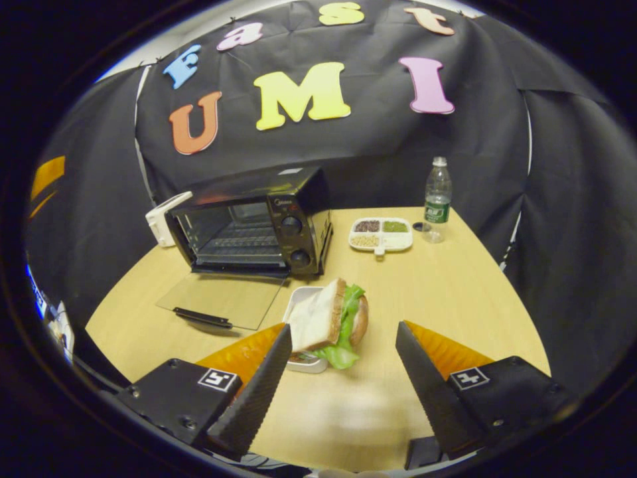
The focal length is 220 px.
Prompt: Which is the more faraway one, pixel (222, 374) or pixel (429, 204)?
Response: pixel (429, 204)

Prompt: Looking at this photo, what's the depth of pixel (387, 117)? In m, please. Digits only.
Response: 0.55

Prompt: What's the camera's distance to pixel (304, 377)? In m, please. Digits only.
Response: 0.24

